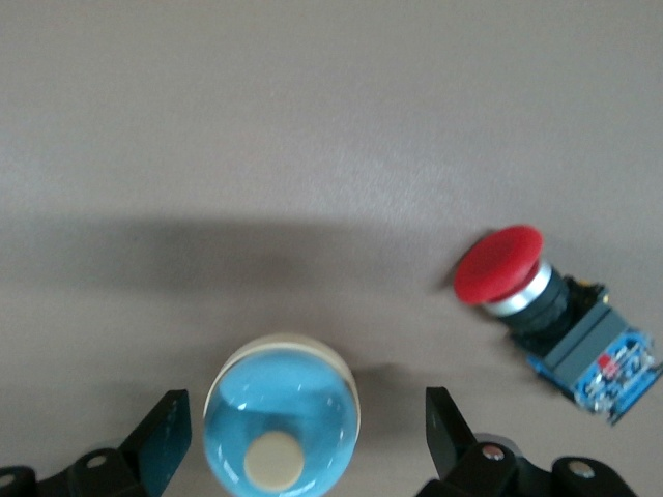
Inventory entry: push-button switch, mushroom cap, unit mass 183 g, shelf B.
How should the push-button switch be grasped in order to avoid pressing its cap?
By the sides of its body
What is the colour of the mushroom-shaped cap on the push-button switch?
Red
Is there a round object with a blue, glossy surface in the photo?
Yes, a round object with a blue, glossy surface is visible.
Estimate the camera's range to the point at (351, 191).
6.5 in
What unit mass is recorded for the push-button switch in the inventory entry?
183 g
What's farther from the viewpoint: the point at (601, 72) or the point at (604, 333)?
The point at (601, 72)
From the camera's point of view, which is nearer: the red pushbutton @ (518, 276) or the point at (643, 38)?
The red pushbutton @ (518, 276)
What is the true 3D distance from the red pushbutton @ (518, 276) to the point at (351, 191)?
2.8 in
